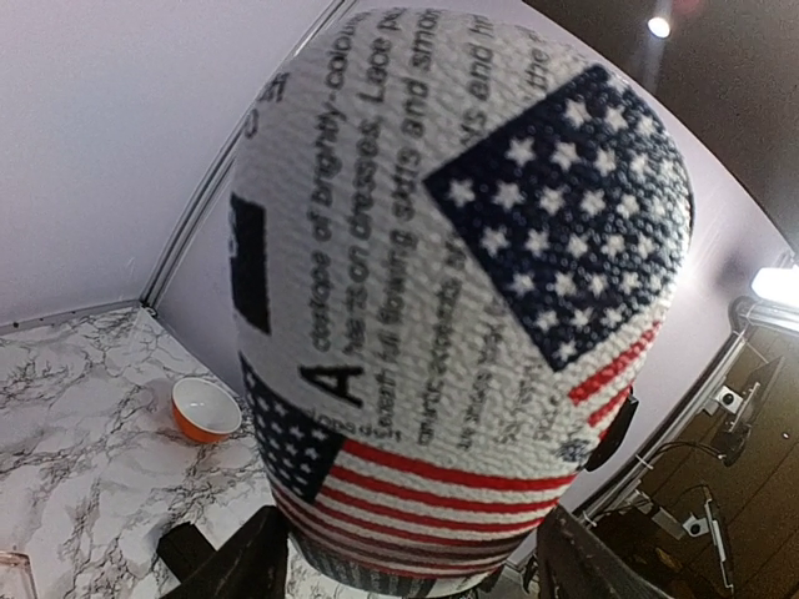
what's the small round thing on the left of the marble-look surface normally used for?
It's a bowl, normally used for holding or serving food.
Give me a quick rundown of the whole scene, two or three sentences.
A large rounded white item printed with text and American flag designs fills the middle of the view, with dark gripper fingers at the bottom edge. Behind it on the left is a white marble-look surface with a small orange bowl, white on the inside. Pale walls rise behind, and there are lights, cables and a metal rail on the right.
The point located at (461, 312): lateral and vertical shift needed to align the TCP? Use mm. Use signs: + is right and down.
(7, -61)
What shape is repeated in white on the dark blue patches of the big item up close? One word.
Stars
